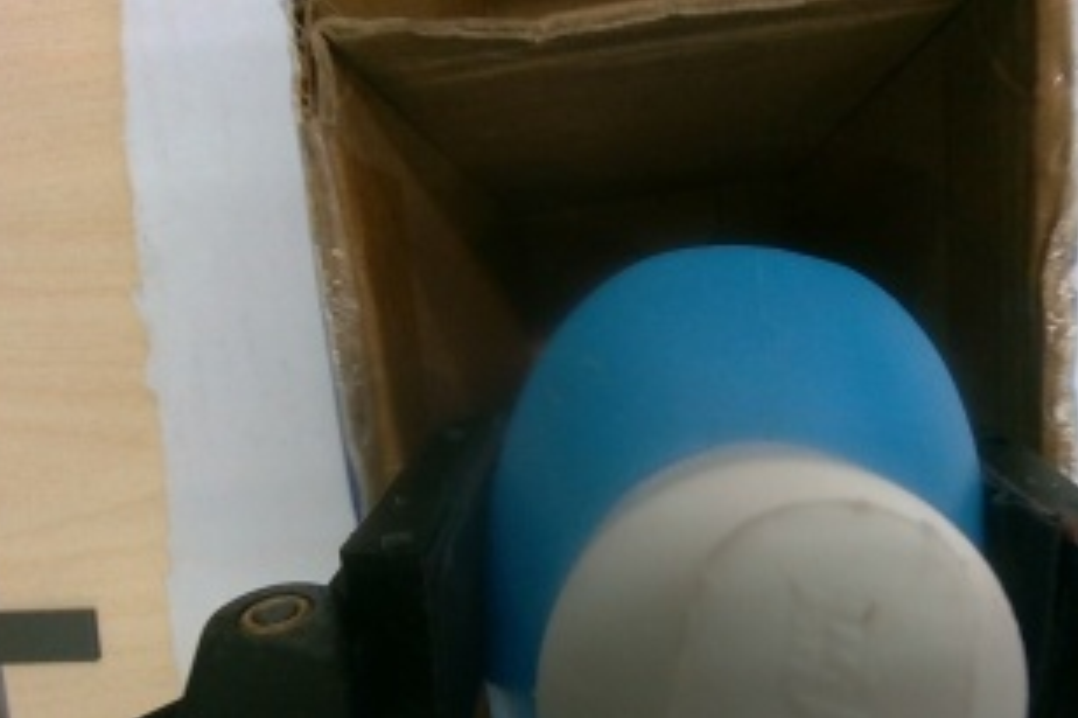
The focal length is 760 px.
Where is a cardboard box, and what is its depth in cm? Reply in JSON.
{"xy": [551, 134], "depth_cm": 15.3}
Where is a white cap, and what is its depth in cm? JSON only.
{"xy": [782, 691], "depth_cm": 5.6}
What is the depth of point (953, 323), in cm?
12.7
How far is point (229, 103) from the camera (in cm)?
26.6
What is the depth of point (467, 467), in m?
0.085
